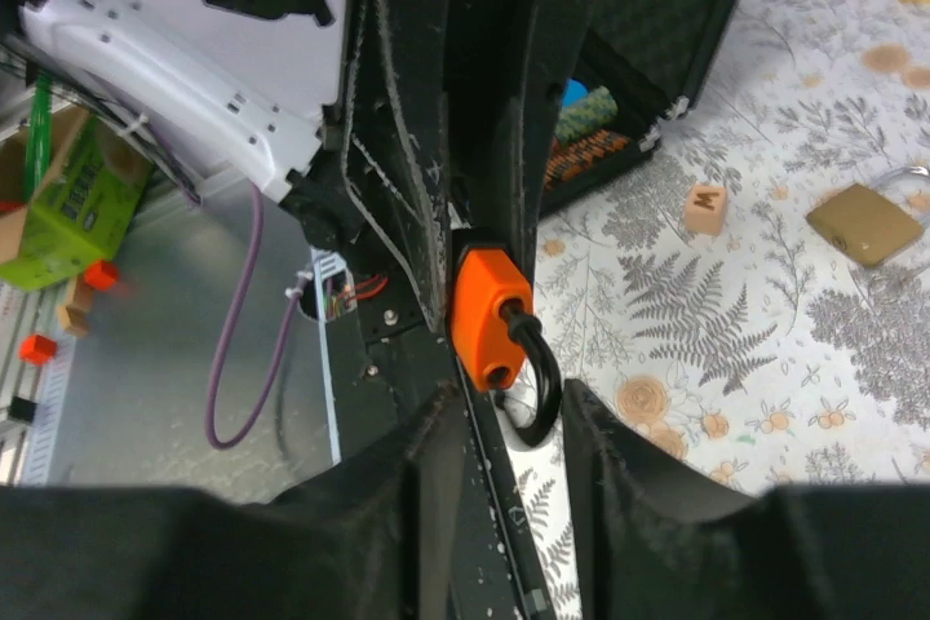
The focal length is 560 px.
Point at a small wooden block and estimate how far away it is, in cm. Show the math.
Pixel: (705, 206)
Edge pixels: (702, 232), (708, 186)
Size in the image = √((708 - 702)² + (232 - 186)²) = 46 px
Physical size ≈ 3.9 cm
Depth = focal length · physical size / size in the image = 560 · 3.9 / 46 = 47.5 cm
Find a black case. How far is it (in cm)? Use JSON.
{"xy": [652, 38], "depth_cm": 53.2}
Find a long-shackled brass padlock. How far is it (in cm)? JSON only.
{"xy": [862, 222], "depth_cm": 43.4}
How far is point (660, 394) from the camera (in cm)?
43.3
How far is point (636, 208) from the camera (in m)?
0.528
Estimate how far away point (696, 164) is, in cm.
53.2
